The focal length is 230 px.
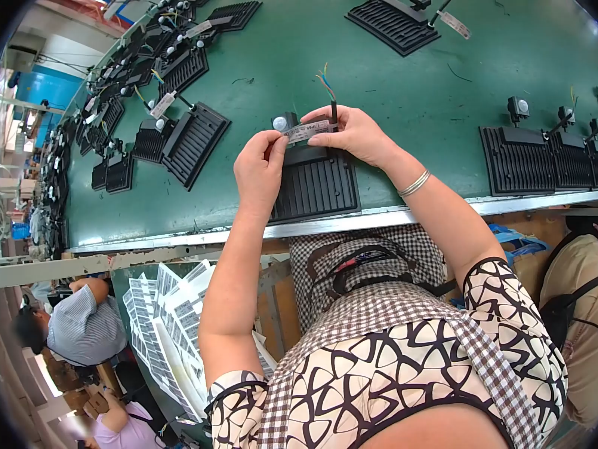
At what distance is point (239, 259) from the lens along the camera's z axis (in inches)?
12.07

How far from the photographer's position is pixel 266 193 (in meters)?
0.31

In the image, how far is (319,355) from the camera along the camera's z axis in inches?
8.14

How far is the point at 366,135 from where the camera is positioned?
10.89 inches

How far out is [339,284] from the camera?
42.9 cm

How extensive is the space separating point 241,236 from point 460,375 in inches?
12.07

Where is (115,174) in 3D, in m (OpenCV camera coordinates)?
(-0.622, -0.166, 0.577)

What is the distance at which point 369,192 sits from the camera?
36.2cm

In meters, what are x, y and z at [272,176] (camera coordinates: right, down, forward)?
(-0.036, -0.065, 0.303)

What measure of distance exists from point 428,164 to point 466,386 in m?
0.33

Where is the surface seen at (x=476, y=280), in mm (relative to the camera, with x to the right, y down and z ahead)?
(224, 72, 220)

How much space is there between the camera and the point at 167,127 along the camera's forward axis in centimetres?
47.0

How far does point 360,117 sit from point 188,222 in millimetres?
419

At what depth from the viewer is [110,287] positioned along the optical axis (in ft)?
2.39

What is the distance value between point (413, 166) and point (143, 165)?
707 millimetres

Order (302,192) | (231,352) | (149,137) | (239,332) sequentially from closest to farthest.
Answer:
(231,352), (239,332), (302,192), (149,137)

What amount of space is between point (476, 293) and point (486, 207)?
17.2 centimetres

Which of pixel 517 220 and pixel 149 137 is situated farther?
pixel 517 220

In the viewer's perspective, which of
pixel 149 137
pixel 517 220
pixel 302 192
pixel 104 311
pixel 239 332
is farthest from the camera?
pixel 517 220

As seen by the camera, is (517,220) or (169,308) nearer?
(169,308)

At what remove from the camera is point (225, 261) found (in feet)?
1.00

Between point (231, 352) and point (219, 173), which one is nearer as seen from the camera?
point (231, 352)

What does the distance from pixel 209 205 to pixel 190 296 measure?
0.20 meters
